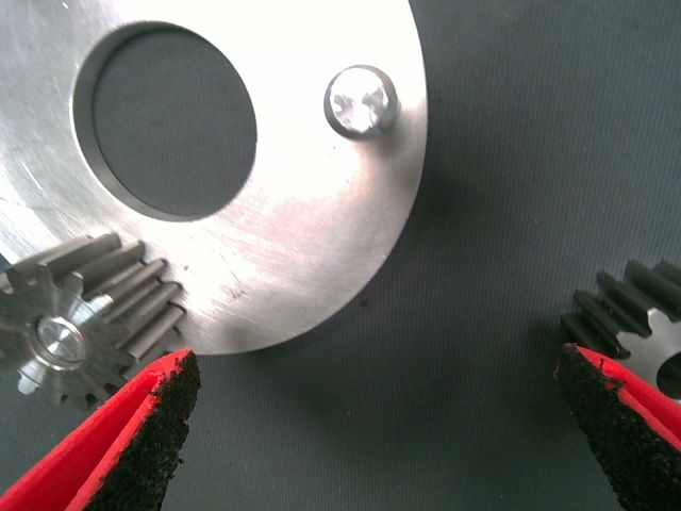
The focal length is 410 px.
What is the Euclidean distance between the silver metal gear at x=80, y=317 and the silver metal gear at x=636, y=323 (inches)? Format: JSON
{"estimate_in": 5.2}
